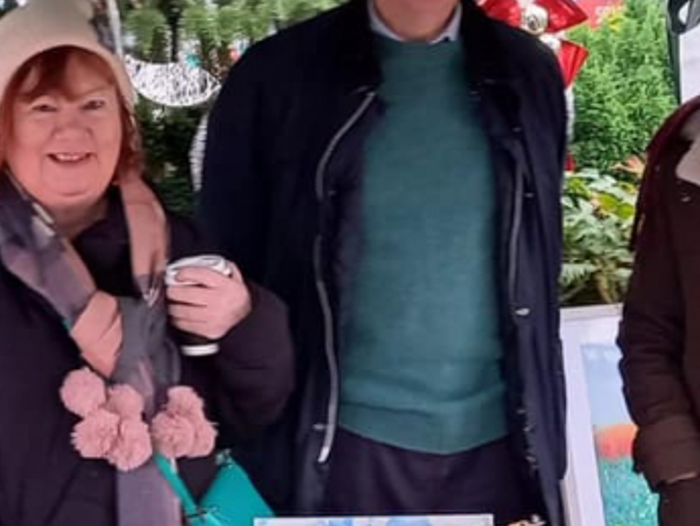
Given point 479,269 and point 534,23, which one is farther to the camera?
point 534,23

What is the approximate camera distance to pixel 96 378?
1487 millimetres

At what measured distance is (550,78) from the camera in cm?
196

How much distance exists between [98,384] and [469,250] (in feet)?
2.01

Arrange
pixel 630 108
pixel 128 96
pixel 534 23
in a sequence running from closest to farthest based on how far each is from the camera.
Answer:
1. pixel 128 96
2. pixel 534 23
3. pixel 630 108

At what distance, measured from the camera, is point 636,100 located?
17.1 feet

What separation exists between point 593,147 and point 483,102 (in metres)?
3.24

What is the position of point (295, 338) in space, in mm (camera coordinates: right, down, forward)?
(-80, 109, 1873)

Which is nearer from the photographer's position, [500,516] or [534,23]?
[500,516]

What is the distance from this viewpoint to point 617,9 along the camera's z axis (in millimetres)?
5772

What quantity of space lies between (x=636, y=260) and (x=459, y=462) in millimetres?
494

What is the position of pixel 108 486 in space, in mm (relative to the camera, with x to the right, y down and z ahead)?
(-284, 262, 1515)

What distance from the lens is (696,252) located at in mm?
2015

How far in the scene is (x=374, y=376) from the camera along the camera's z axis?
188 cm

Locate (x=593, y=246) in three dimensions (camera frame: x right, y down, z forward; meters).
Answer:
(0.81, -0.05, 4.32)

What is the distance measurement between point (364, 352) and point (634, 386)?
0.49m

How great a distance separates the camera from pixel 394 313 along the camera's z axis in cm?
185

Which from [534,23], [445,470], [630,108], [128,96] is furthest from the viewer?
[630,108]

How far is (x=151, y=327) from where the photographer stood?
60.9 inches

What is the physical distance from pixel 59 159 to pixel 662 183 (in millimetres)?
1031

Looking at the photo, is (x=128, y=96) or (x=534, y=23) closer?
(x=128, y=96)

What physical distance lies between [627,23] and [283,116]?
4031 millimetres

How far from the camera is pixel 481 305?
1867 millimetres
